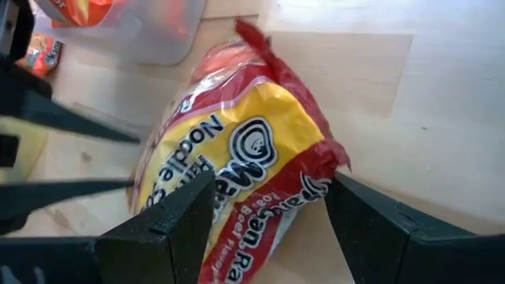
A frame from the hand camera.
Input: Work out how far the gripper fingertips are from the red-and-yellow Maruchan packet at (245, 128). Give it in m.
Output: 0.027 metres
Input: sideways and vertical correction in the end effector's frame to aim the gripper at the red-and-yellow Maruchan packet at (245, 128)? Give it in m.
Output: left 0.013 metres / up 0.023 metres
